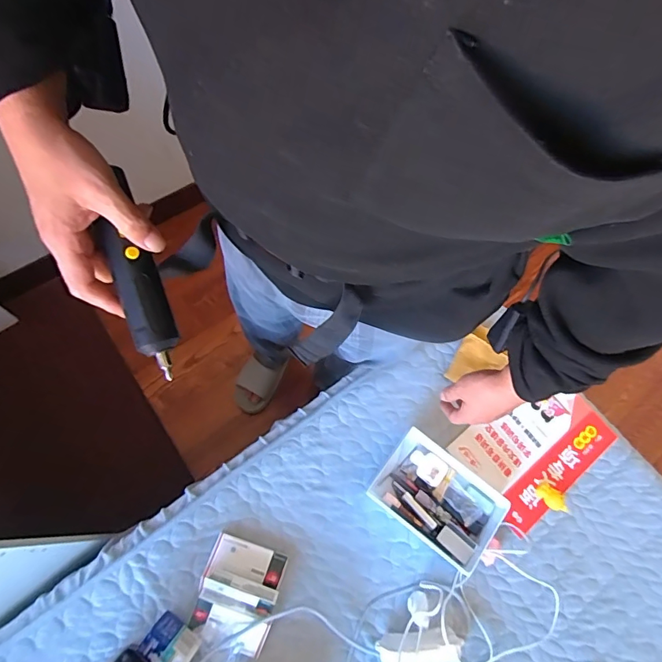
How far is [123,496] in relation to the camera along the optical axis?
1.442 m

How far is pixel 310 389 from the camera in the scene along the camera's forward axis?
1.257m

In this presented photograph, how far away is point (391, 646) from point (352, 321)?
2.036 ft

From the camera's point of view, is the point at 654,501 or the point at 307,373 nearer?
the point at 654,501

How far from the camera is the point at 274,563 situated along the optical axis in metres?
0.788

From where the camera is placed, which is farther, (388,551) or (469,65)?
(388,551)

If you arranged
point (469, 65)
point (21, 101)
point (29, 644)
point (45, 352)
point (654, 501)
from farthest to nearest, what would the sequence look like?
point (45, 352), point (654, 501), point (29, 644), point (21, 101), point (469, 65)

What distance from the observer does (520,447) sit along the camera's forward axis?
2.865ft

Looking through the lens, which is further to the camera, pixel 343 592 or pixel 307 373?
pixel 307 373

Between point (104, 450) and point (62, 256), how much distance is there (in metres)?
1.260

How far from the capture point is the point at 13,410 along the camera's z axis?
1.361 m

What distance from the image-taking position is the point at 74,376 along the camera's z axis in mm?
1470

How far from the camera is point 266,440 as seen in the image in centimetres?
86.4

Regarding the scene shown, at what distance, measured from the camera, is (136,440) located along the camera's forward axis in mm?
1513

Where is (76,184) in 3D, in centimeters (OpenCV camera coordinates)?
(-18.8, -11.1, 35.1)

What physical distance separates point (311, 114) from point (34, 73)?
0.245 m

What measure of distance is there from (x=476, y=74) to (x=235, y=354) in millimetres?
1319

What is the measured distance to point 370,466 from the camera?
86.3cm

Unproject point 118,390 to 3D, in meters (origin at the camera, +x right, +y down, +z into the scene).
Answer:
(-0.673, 0.190, 1.528)

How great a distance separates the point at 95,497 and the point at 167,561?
742 millimetres

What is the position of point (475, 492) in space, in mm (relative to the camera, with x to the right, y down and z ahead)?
(274, 299, 830)

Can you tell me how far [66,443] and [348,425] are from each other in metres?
0.972

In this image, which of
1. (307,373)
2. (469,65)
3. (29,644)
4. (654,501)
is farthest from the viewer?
(307,373)
